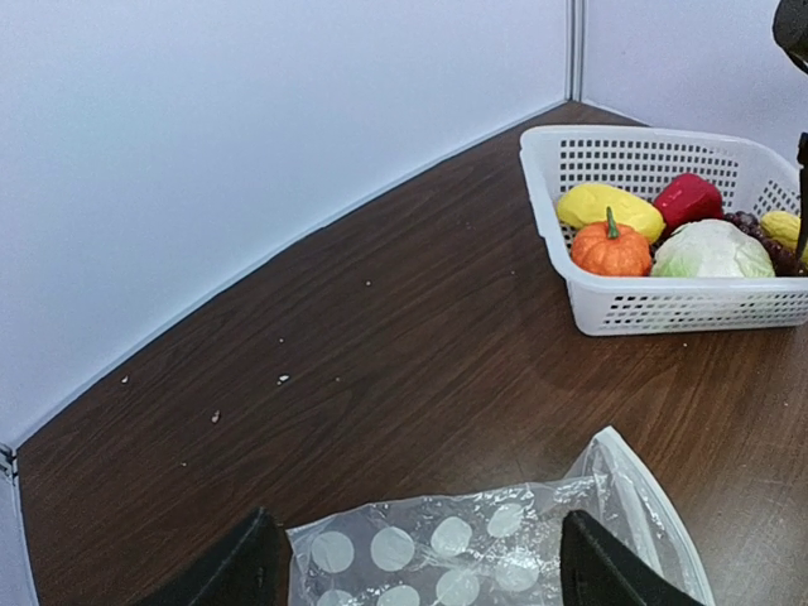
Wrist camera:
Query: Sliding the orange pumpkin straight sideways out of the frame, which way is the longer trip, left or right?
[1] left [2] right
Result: [1]
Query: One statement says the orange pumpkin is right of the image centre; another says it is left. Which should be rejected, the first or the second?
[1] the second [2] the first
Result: [1]
